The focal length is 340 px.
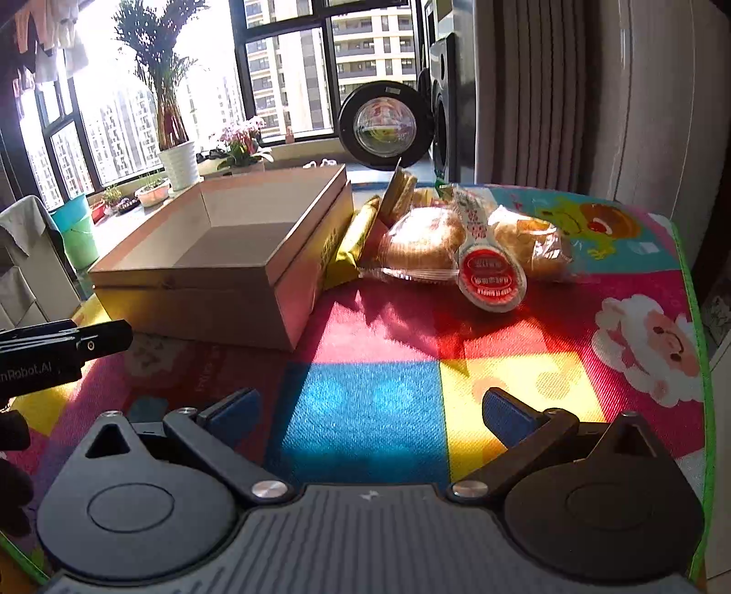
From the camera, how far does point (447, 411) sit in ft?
0.59

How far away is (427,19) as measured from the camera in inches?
61.03

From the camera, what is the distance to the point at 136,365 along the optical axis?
0.735ft

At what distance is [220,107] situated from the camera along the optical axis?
7.205ft

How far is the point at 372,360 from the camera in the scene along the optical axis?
21.5 centimetres

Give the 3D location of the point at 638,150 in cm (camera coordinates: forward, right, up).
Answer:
(45.1, 51.4, 30.5)

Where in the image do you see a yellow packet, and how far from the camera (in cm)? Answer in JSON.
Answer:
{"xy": [354, 242], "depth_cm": 27.4}

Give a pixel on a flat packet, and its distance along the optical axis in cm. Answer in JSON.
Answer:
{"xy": [398, 194], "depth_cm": 30.2}

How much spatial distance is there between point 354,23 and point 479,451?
2.71 metres

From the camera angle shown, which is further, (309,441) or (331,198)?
(331,198)

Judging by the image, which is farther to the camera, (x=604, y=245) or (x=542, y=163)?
(x=542, y=163)

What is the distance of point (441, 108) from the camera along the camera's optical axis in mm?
1275

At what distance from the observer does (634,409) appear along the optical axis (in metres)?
0.16

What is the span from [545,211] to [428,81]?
1.86 metres

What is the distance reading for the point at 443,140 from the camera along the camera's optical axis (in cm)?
132.9

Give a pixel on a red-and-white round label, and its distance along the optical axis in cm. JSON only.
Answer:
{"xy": [491, 279], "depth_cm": 23.3}

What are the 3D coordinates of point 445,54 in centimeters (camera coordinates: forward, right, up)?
(90.9, 25.3, 86.9)

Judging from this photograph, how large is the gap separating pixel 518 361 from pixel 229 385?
18.8cm

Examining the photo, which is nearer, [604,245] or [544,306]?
[544,306]

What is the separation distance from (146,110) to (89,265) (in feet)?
5.34
